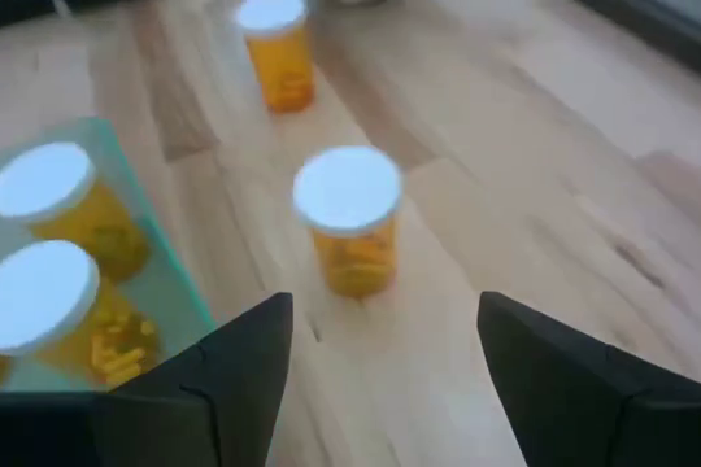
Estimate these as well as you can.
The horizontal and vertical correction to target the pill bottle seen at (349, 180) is 0.010 m left and 0.016 m up.
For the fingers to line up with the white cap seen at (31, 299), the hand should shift 0.125 m left.
